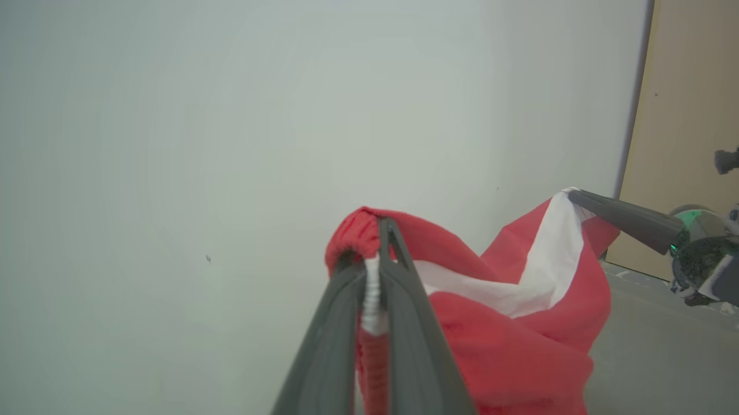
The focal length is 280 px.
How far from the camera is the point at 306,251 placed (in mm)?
398

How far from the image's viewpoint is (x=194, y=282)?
321 mm

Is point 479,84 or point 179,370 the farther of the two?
point 479,84

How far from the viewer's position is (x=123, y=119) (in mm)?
257

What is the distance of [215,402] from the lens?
35.8 cm

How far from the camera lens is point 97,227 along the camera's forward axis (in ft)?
0.860

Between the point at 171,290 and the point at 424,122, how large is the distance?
43.2 cm

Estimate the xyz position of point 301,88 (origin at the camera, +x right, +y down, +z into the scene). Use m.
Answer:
(-0.088, -0.163, 0.343)

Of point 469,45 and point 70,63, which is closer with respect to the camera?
point 70,63

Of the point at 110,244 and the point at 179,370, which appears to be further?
the point at 179,370

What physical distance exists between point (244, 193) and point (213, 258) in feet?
0.282

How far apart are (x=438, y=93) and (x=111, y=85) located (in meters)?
0.429

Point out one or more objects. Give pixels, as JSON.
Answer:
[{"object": "red garment", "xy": [519, 322]}]

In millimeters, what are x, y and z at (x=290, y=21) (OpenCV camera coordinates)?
(-94, -230, 315)

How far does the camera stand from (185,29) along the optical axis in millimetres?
265

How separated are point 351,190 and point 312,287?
0.158 metres

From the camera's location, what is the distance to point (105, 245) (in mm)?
268

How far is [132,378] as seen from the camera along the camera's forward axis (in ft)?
0.983
